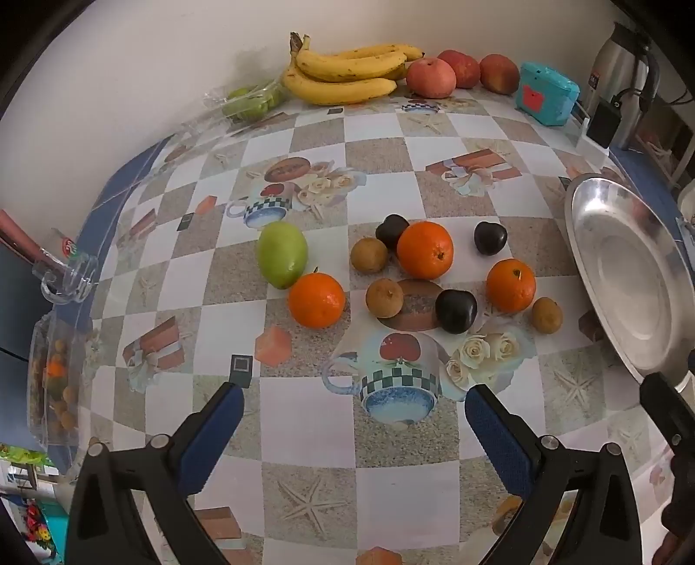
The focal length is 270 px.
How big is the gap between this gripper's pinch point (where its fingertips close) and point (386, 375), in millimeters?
44

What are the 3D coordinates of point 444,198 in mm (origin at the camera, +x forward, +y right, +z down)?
(213, 82, -95)

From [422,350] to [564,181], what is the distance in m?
0.257

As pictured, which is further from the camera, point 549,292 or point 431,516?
point 549,292

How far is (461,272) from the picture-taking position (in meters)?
0.187

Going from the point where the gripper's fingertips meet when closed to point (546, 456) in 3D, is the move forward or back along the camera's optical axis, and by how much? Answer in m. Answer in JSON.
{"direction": "back", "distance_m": 0.075}

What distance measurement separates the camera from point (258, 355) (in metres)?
0.185

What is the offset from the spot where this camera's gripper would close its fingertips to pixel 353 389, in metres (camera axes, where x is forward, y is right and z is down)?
(0.036, 0.001, 0.019)

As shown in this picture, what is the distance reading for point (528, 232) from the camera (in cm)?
19.0

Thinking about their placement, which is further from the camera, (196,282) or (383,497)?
(196,282)

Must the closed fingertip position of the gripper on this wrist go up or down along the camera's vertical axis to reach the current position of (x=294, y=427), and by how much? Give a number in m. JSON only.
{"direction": "down", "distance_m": 0.046}

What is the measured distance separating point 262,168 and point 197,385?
9.42 inches

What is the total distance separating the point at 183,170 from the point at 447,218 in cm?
36.8

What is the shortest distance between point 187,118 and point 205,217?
23.0 centimetres

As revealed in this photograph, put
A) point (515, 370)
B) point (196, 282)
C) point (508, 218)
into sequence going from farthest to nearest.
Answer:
1. point (196, 282)
2. point (508, 218)
3. point (515, 370)

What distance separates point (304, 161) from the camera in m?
0.259

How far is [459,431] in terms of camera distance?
146mm

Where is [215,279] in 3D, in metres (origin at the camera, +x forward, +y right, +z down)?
(0.219, -0.124, -0.024)

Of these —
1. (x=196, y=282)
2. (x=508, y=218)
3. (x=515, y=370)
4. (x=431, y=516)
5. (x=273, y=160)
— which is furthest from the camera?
(x=273, y=160)

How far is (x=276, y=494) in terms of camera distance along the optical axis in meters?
0.145

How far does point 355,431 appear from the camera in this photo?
0.156m

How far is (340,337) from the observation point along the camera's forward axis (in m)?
0.182

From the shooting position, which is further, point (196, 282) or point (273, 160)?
point (273, 160)

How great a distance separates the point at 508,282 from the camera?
15.0cm

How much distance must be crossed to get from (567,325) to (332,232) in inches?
8.14

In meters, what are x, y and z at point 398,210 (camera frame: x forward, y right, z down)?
(0.216, 0.040, -0.082)

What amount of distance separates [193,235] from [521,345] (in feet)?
1.059
